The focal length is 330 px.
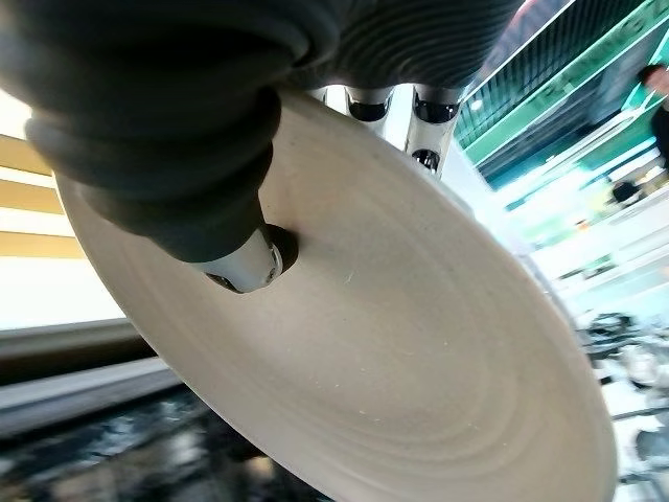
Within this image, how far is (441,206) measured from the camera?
0.069 meters

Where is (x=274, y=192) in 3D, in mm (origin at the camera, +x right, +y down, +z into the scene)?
(-15, -25, 110)

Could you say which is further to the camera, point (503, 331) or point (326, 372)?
point (326, 372)

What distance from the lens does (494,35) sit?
0.248ft

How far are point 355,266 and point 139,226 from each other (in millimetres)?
70

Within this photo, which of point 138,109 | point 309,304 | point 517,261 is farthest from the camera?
point 309,304

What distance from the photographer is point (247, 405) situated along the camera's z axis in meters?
0.203

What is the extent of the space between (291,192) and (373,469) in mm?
155

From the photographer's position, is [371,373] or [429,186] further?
[371,373]

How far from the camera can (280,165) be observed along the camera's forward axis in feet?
0.318

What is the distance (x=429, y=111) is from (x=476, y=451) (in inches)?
5.06

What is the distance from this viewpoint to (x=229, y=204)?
67 millimetres

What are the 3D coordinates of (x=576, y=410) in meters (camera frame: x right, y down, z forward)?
(0.065, 0.036, 0.083)

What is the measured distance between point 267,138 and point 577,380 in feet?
0.287

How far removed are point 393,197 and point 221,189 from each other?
0.039 metres

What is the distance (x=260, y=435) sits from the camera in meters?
0.203

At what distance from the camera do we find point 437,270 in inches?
3.42

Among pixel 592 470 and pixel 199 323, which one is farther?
pixel 199 323

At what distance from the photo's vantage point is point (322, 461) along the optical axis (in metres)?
0.195

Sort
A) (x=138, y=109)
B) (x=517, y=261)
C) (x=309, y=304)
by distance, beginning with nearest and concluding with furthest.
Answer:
(x=138, y=109) → (x=517, y=261) → (x=309, y=304)

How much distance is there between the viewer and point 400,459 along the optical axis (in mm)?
163

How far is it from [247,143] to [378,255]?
0.056 meters

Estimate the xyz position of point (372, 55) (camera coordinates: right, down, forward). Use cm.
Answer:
(1.3, -4.9, 7.7)
